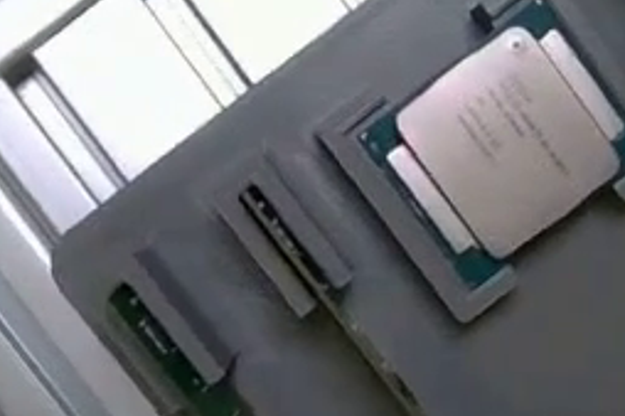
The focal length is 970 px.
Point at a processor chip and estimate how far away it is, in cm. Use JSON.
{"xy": [500, 131], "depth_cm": 22.3}
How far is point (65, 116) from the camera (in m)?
0.246
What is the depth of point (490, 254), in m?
0.227
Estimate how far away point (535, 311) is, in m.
0.241
